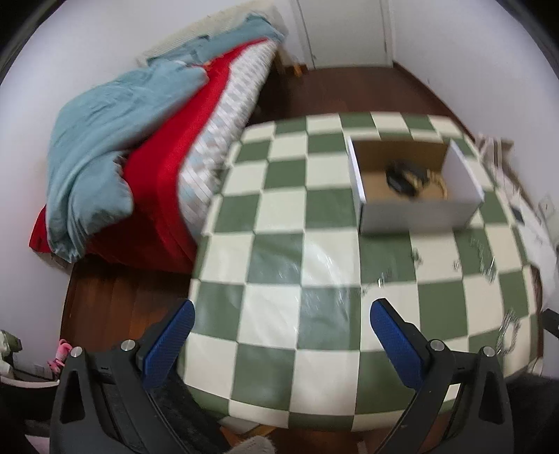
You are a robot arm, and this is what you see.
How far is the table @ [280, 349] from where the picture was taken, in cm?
23.1
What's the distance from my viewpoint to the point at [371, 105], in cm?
115.9
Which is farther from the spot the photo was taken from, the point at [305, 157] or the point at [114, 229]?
point at [114, 229]
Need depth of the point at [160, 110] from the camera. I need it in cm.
51.8
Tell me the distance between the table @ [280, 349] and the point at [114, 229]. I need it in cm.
58.6
